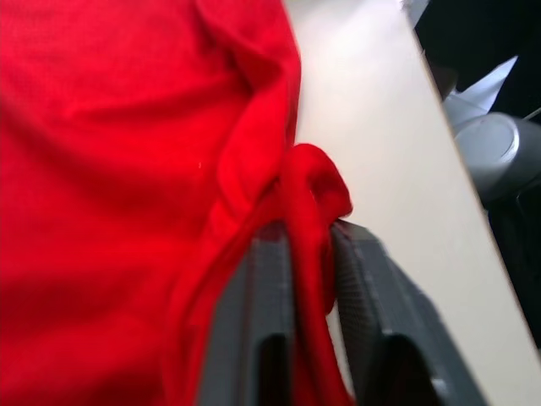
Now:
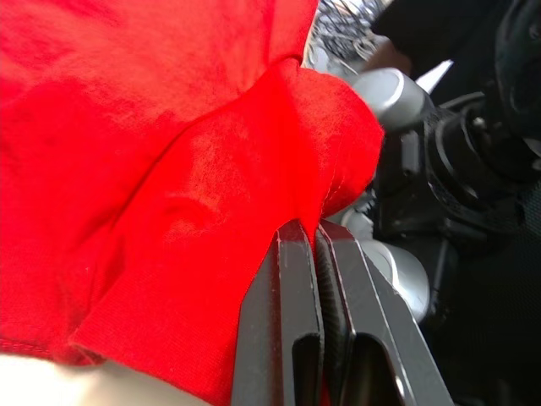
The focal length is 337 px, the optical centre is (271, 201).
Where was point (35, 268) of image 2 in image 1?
out of view
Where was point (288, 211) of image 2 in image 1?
moved
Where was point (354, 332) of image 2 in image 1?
on the gripper
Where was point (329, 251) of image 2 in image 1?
on the gripper
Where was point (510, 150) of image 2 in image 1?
out of view
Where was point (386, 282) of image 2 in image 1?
on the gripper
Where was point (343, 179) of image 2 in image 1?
moved
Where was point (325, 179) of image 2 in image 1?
moved
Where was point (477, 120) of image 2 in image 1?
out of view
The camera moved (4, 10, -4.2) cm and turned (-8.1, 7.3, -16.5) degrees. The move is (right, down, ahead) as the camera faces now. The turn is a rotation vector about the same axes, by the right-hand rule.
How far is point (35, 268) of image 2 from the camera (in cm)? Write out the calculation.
In image 1: out of view, so can't triangulate
Estimated depth ≈ 11.2 cm
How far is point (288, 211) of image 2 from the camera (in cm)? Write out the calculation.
In image 1: it moved, so can't triangulate
Estimated depth ≈ 9.8 cm
